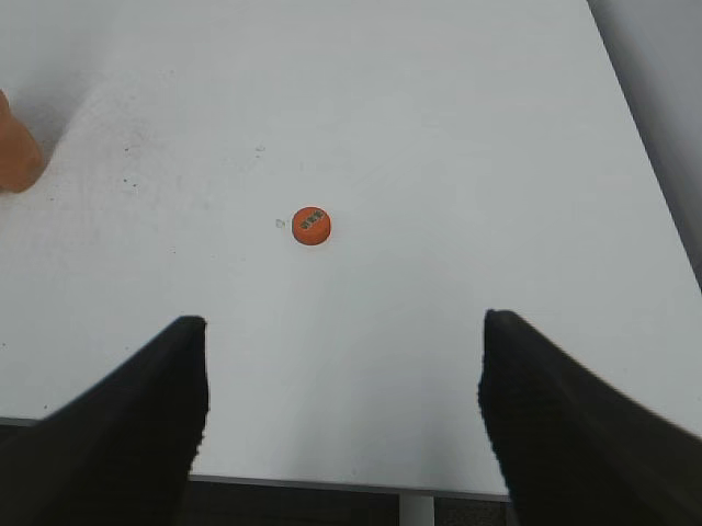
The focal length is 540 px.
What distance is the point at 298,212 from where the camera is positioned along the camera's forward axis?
1.338 ft

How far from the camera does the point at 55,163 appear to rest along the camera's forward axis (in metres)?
0.436

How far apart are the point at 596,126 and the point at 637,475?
0.496m

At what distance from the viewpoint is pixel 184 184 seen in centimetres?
43.2

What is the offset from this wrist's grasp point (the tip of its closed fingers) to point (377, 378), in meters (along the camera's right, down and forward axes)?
(0.017, 0.062, 0.225)

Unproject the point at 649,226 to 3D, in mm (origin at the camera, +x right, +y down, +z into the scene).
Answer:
(237, -13, 435)

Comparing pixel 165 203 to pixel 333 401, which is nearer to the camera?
pixel 333 401

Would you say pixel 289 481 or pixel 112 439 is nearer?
pixel 112 439

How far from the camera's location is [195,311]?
0.366 metres

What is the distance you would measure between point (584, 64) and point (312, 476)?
1.574 ft

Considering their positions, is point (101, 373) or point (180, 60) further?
point (180, 60)

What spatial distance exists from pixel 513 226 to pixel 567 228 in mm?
43

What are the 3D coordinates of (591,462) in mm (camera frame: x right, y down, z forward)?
(32, 29, 73)

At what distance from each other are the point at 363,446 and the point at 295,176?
221 millimetres

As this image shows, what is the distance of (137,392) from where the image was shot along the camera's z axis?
0.086 metres

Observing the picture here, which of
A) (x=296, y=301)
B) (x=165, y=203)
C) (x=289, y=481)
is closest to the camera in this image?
(x=289, y=481)

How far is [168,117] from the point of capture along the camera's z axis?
0.475m

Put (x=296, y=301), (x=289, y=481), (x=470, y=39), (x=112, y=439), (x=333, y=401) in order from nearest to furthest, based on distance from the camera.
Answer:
(x=112, y=439)
(x=289, y=481)
(x=333, y=401)
(x=296, y=301)
(x=470, y=39)

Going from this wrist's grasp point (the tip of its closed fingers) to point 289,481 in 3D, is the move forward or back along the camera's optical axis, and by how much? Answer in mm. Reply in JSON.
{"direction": "forward", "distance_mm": 188}

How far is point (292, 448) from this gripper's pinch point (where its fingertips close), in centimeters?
22.2

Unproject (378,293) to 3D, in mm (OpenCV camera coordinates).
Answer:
(18, 36, 383)

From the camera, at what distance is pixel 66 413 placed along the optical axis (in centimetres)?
8.1

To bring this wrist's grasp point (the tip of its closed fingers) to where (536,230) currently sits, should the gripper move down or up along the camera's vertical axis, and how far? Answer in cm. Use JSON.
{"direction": "up", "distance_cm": 3.5}

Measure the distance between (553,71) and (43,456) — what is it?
1.874 feet

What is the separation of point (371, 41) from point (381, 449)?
1.346 feet

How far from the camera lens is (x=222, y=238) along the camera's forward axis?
40.3 centimetres

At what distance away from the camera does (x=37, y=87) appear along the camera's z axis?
0.488m
